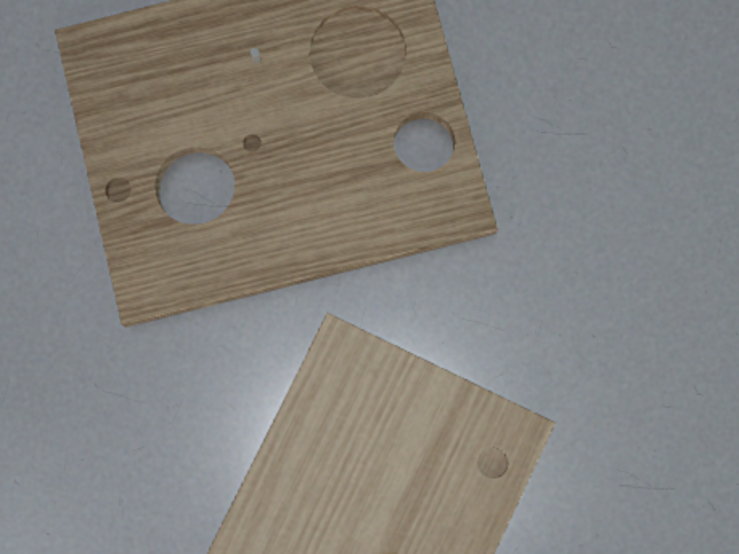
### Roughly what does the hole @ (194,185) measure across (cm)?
3.8

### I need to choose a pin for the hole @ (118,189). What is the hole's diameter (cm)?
1.2

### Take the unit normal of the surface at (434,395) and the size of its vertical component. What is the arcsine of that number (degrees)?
90

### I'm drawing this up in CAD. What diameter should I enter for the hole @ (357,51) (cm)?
4.7

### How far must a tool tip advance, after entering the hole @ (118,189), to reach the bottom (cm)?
0.5

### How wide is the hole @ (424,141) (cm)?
2.9

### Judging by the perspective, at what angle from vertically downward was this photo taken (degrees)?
12

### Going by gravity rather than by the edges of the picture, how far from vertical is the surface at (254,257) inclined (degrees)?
90

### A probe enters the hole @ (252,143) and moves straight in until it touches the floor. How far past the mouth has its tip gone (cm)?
0.6

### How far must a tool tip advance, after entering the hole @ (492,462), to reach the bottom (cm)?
0.3

